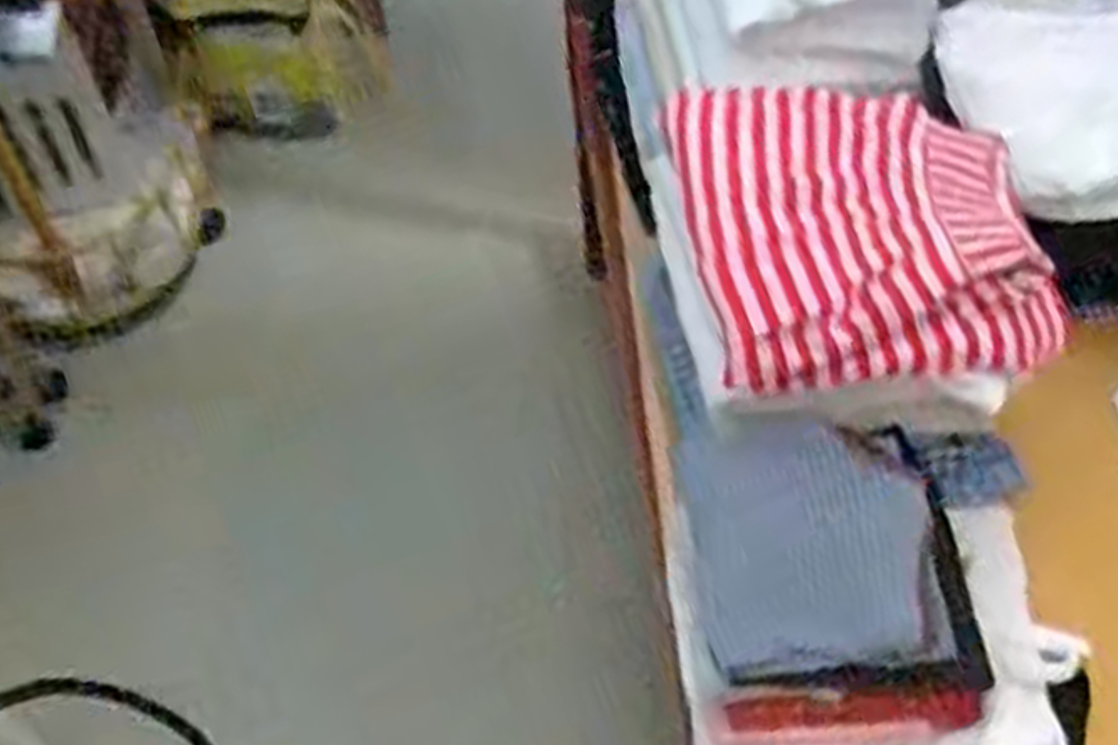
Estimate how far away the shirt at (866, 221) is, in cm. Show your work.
Opposite edges: (693, 261), (1051, 261)
True size ≈ 24.0 cm
Size in pixels = 1051 − 693 = 358 px
Focal length ≈ 1300 px
Depth = focal length × true size ÷ size in pixels = 1300 × 24.0 ÷ 358 = 87.2 cm
